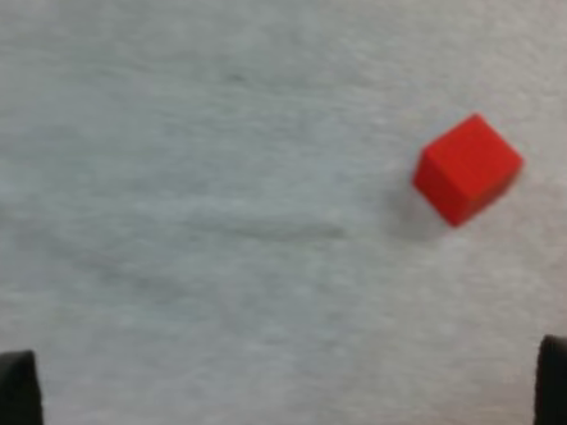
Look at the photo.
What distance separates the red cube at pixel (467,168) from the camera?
roughly 43.0 centimetres
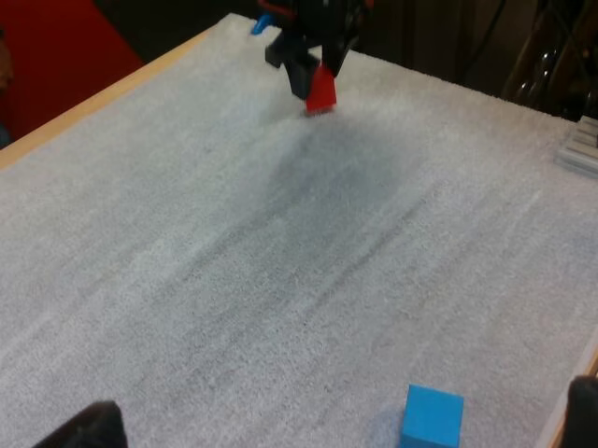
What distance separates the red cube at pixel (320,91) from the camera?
roughly 62.6 centimetres
